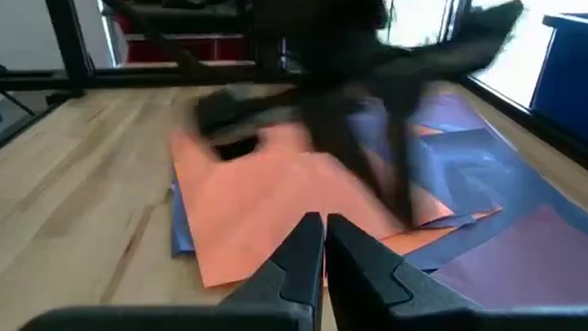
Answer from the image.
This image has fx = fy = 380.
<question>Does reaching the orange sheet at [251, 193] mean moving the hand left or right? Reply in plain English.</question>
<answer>To center on the orange sheet at [251, 193], the arm must translate left.</answer>
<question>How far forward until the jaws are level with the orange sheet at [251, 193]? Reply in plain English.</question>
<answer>Moving straight along its axis, the tool tip reaches the level of the orange sheet at [251, 193] after 26.3 centimetres.</answer>
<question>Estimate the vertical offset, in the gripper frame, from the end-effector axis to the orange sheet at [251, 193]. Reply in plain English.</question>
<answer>The up/down move of the end effector in its own frame that lines it up with the orange sheet at [251, 193] is 10.9 centimetres down.</answer>
